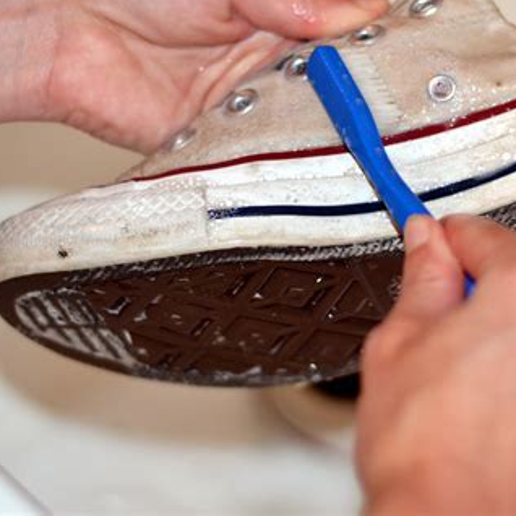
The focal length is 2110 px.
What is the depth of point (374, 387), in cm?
57.9
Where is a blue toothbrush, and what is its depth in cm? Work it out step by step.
Position in the image: (362, 137)
Edges: (313, 52), (466, 296)
Apparent span = sqrt((466 - 313)^2 + (296 - 52)^2) = 288 px
Real span ≈ 10.0 cm
Distance = focal length * real span / apparent span = 2110 * 10.0 / 288 = 73.3 cm
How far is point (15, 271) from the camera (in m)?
0.743
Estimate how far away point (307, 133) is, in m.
0.755
